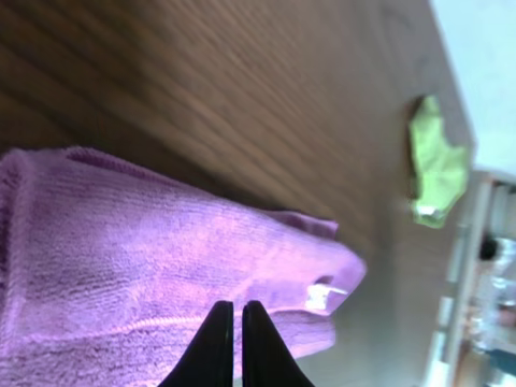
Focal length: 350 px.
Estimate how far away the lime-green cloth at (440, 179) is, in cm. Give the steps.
Real size ≈ 20.2 cm
Edges: (437, 100), (442, 225)
Size in pixels = √((442 - 437)² + (225 - 100)²) = 125 px
Depth = focal length × real size / size in pixels = 350 × 20.2 / 125 = 56.6 cm
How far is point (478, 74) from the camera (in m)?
0.63
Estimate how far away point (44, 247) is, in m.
0.13
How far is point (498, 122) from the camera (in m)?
0.78
